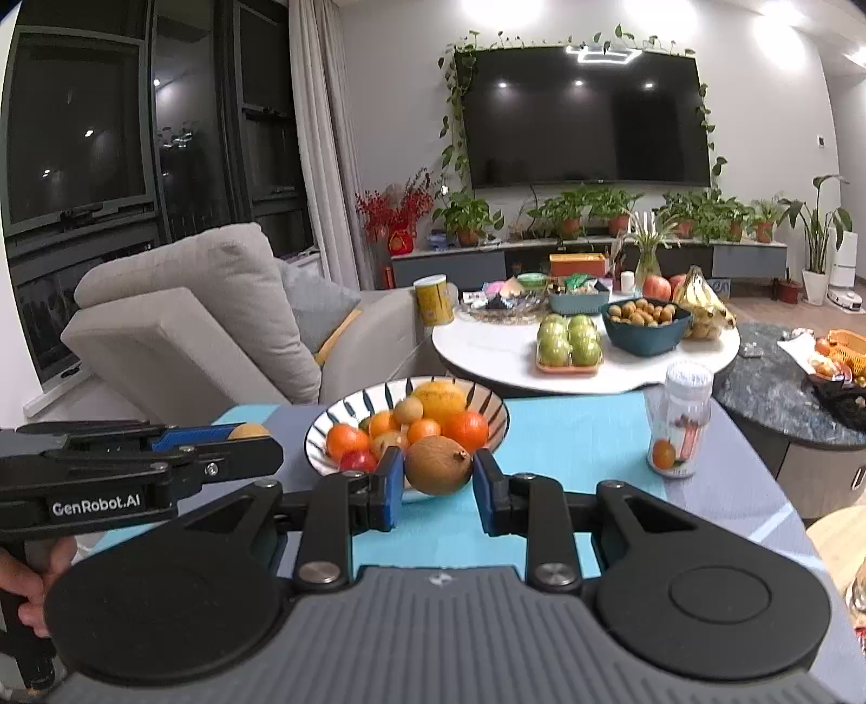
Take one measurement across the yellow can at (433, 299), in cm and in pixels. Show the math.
Real span ≈ 12.9 cm
Edge pixels: (428, 276), (439, 324)
Apparent span = √((439 − 428)² + (324 − 276)²) = 49 px
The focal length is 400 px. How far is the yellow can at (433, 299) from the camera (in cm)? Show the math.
Distance from the camera = focal length × real span / apparent span = 400 × 12.9 / 49 = 105.3 cm
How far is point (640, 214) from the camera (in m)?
2.24
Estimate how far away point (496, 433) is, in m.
0.33
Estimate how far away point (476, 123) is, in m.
2.18
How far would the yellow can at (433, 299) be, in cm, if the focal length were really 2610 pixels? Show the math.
Distance from the camera = focal length × real span / apparent span = 2610 × 12.9 / 49 = 687.1 cm
